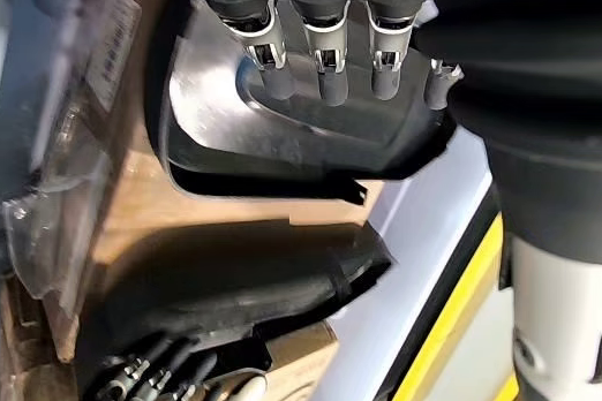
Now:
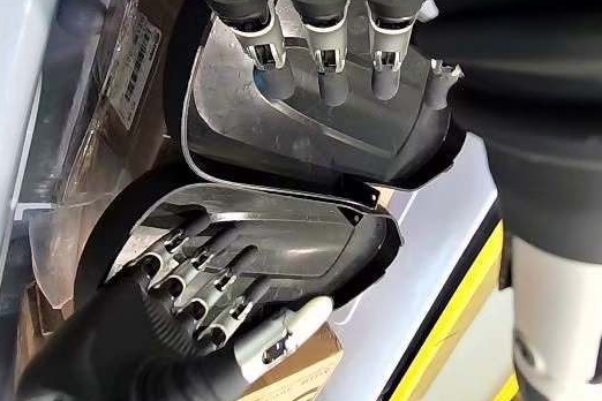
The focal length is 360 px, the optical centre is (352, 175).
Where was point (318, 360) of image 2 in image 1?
[312, 351]
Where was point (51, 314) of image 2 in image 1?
[31, 304]
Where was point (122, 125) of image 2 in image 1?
[102, 106]
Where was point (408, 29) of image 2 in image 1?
on the gripper
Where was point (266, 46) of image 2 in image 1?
on the gripper
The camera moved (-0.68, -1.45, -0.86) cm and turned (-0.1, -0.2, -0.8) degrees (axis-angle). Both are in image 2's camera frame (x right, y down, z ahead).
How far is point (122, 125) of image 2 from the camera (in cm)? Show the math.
Same point in image 1: (102, 106)
Lens distortion: small
Without the rotation = (102, 106) rotated by (0.1, 0.2, 0.8) degrees = (105, 102)
Shift in y = 102 - 125 = -23 px
Pixels from centre = 102 - 175 = -73 px
Depth = (focal length × move down - pixels from centre × move ahead) / shift = (360 × (-1.45) - (-73) × (-0.86)) / (-23) = (-522 - 62.78) / (-23) = -584.78 / (-23) = 25.4 cm
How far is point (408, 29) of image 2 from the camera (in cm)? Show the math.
Same point in image 1: it moves with the camera, so can't triangulate
Depth by eye ≈ 13.8 cm
